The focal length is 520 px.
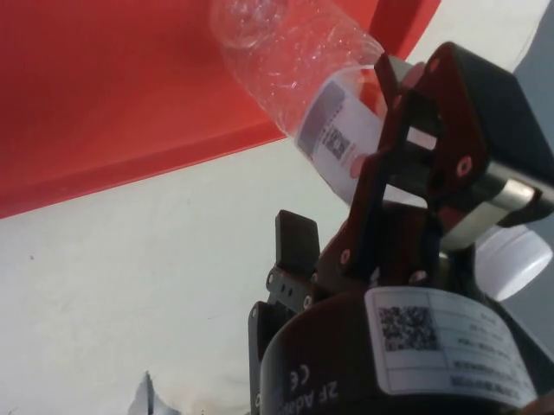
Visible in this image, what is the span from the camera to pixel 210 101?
14.59 inches

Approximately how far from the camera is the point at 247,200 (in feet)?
1.620

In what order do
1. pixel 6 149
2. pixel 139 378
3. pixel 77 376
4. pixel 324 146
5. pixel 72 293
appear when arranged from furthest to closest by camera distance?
pixel 139 378 > pixel 77 376 > pixel 72 293 > pixel 6 149 > pixel 324 146

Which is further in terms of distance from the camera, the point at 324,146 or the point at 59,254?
the point at 59,254

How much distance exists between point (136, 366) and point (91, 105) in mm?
393

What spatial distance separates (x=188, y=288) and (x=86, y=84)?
29.2 cm

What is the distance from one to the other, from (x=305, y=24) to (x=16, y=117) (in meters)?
0.169

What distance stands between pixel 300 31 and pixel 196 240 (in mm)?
270

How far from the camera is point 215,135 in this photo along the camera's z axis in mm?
398

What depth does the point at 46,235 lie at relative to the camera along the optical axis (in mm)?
384

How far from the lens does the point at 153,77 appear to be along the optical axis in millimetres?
329

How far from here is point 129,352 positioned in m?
0.588

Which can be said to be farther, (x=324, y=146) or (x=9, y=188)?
(x=9, y=188)

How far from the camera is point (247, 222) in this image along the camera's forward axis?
0.523 metres

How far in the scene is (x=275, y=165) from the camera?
1.569 feet

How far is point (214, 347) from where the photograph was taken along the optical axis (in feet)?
2.342

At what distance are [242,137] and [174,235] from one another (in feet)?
0.398

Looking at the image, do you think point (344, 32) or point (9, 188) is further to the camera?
point (9, 188)

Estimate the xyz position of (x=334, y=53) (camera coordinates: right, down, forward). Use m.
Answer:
(0.028, -0.081, 0.261)

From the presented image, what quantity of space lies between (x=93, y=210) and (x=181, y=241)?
0.108 metres

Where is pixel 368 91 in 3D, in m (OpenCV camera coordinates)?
(0.042, -0.058, 0.244)

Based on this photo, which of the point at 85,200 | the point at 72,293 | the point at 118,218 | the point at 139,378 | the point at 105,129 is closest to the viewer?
the point at 105,129

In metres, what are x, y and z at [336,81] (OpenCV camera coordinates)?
(0.027, -0.064, 0.250)
